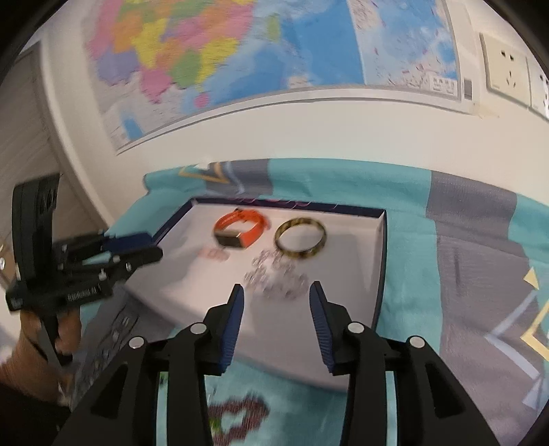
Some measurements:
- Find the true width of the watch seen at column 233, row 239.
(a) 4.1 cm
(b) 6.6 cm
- (b)
